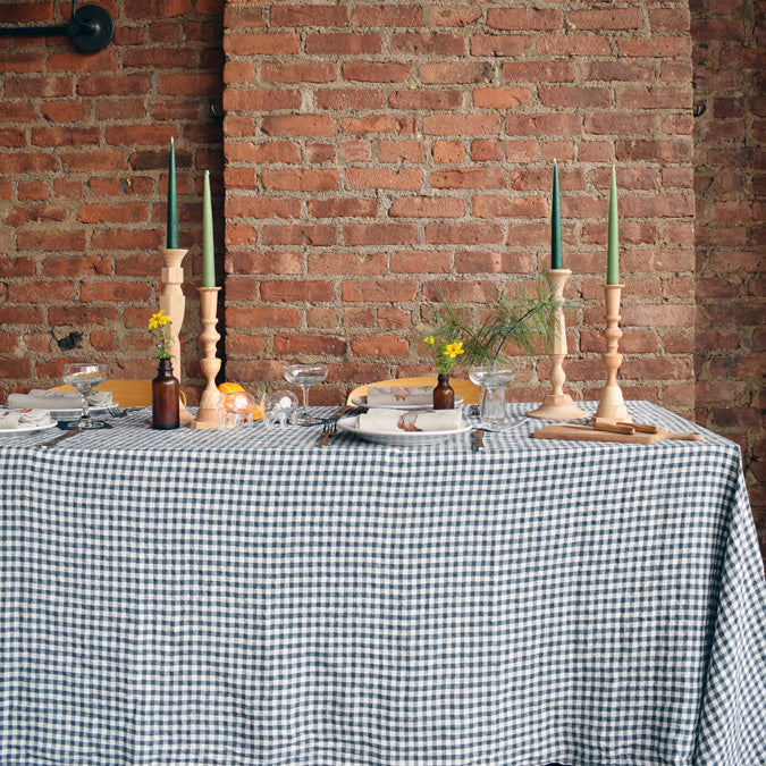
Depth reading at the spot at <208, 129>? Roughly is fine. 3.6 m
So how far away from us is the tall turned wood candlestick at <174, 309> in this picture? Roughly is fine. 2.6 m
What's the distance from my viewpoint to the linen napkin at <410, 420>? Roughly is fine. 2.4 m
Of the white plate at <400, 436> and the green foliage sprig, which has the smaller depth? the white plate
